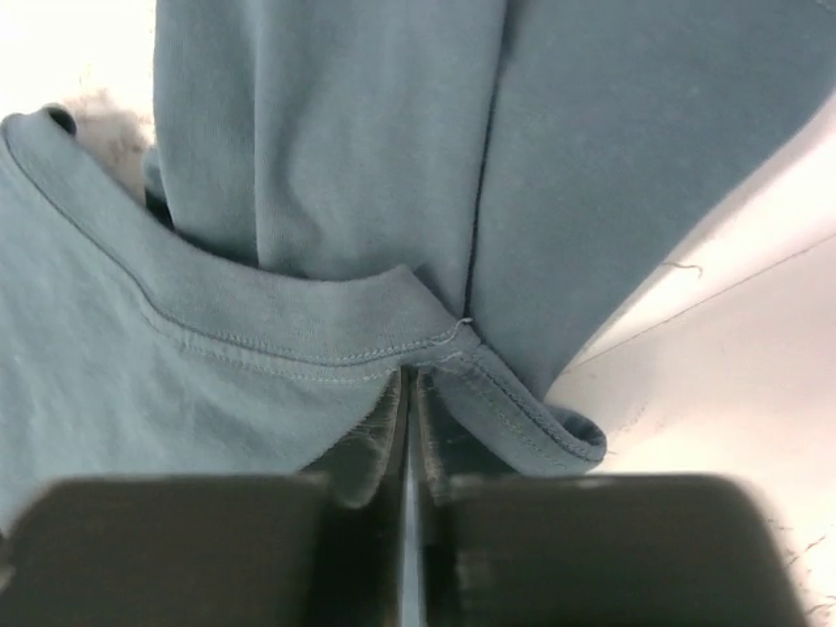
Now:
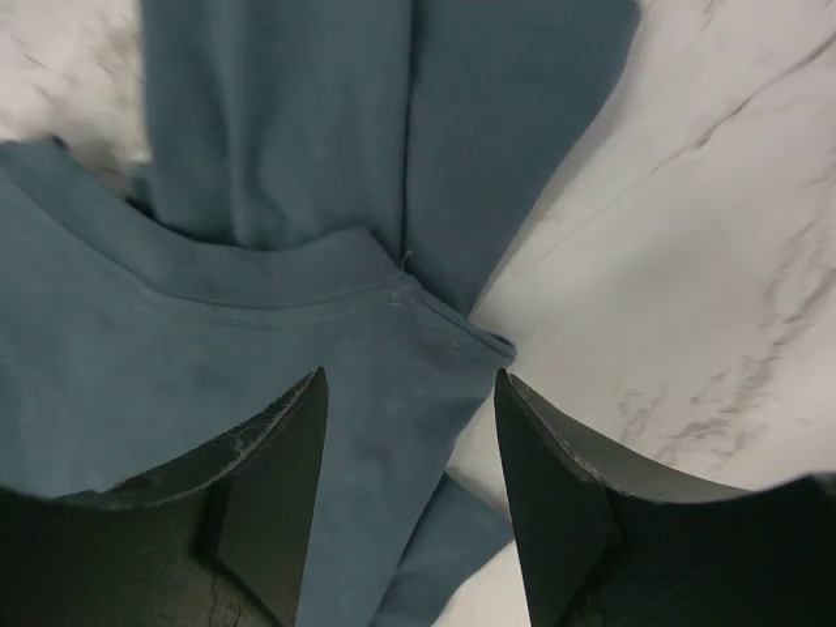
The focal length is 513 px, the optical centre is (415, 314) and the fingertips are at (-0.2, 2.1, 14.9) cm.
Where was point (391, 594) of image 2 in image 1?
out of view
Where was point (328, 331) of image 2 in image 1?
[357, 393]
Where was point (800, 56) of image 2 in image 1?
out of view
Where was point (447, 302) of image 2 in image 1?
[519, 374]
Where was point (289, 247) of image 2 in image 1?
[320, 277]
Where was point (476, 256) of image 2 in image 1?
[568, 317]
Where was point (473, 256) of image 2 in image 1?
[564, 316]
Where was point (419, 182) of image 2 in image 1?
[500, 207]
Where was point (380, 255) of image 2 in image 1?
[433, 307]
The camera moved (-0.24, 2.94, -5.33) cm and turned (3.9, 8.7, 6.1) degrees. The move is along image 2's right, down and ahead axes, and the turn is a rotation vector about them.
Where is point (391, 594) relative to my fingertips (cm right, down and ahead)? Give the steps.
Same point in image 1: out of view, so can't triangulate
Depth ≈ 23.6 cm
Right of the camera = (x − centre x) × depth ÷ focal length = (391 − 415) × 23.6 ÷ 513 = -1.1 cm
Down from the camera = (y − centre y) × depth ÷ focal length = (594 − 314) × 23.6 ÷ 513 = 12.9 cm
Offset = (right, down, depth) − fingertips = (-1.1, 12.9, 23.6) − (-0.2, 2.1, 14.9) = (-0.9, 10.8, 8.7) cm
Between the fingers? no
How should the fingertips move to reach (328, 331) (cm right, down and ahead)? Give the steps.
Same point in image 1: (357, 393)
Lens distortion: small
Without the rotation = (357, 393) rotated by (-3.9, -8.7, -6.1) degrees = (286, 442)
Shift in y = 442 − 331 = 111 px
Pixels from centre = 442 − 314 = 128 px
Depth = (focal length × move down − pixels from centre × move ahead) ÷ shift = (513 × 2.94 − 128 × (-5.33)) ÷ 111 = (1508.22 − (-682.24)) ÷ 111 = 2190.46 ÷ 111 = 19.7 cm
Right of the camera = (x − centre x) × depth ÷ focal length = (328 − 415) × 19.7 ÷ 513 = -3.3 cm
Down from the camera = (y − centre y) × depth ÷ focal length = (331 − 314) × 19.7 ÷ 513 = 0.7 cm
Offset = (right, down, depth) − fingertips = (-3.3, 0.7, 19.7) − (-0.2, 2.1, 14.9) = (-3.1, -1.4, 4.8) cm
Between the fingers? no
